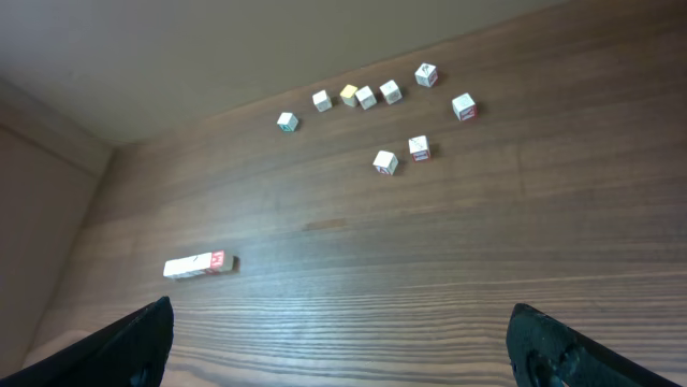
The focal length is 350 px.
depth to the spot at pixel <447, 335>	47cm.
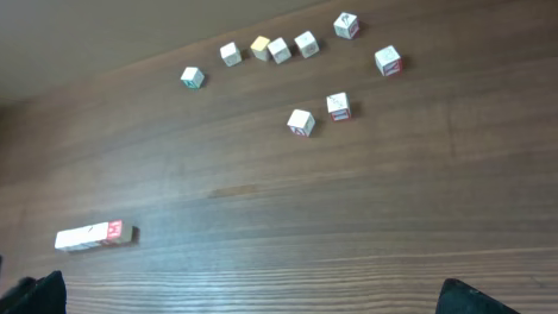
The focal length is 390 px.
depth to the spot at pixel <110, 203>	71cm.
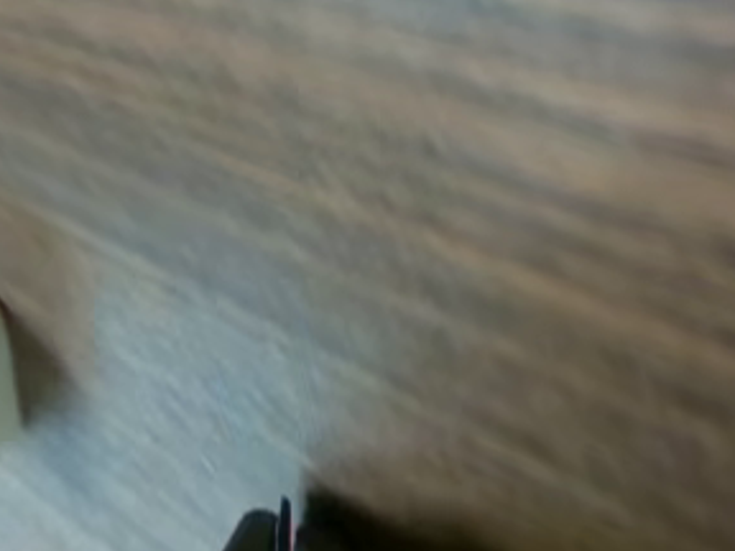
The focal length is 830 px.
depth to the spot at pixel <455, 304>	7cm.
